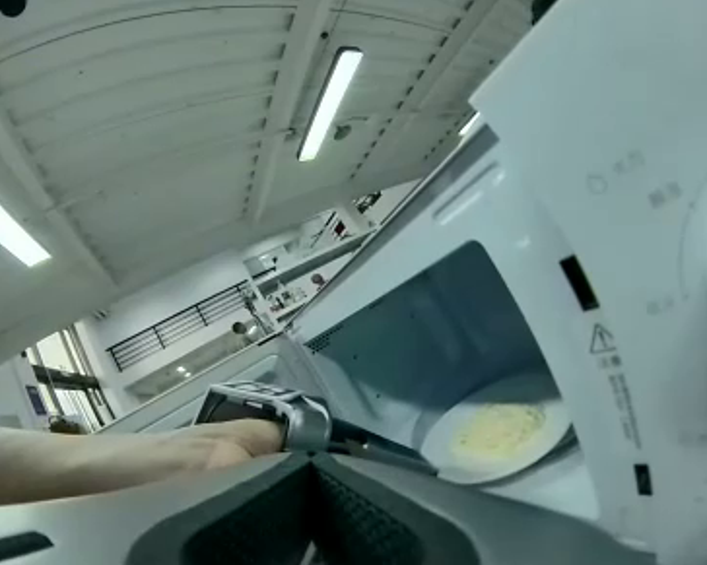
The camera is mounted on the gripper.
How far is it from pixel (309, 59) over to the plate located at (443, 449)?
2.39 metres.
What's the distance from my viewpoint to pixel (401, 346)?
0.43 metres.
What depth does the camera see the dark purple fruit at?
I don't see the dark purple fruit anywhere in the frame.
